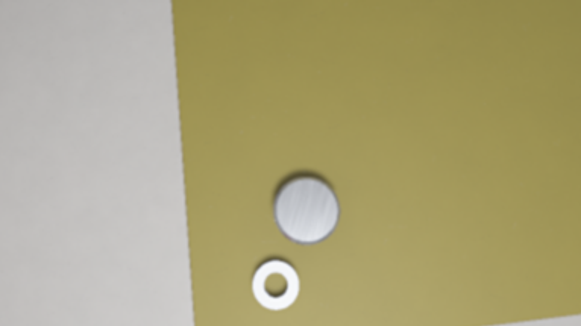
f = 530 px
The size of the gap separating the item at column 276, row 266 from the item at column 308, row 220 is 29mm.
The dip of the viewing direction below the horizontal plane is 81°.
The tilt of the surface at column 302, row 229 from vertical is 90°.
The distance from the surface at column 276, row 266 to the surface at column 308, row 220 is 70mm.
